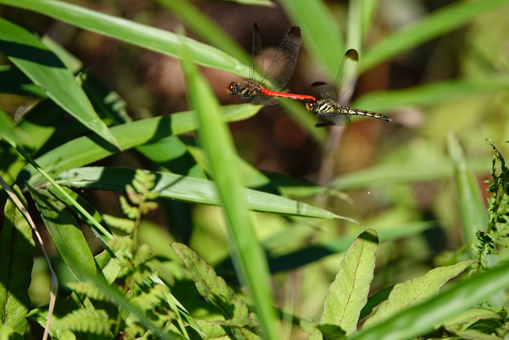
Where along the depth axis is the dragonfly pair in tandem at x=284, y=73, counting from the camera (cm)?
~23.7 centimeters.
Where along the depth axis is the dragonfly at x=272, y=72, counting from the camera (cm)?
~23.8 centimeters.
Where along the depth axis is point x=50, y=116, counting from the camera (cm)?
~18.3 centimeters.
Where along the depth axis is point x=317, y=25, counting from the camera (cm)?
~26.4 centimeters.
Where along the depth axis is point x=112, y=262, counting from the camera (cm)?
~14.8 centimeters.
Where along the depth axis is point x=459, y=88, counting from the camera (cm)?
~27.1 centimeters.
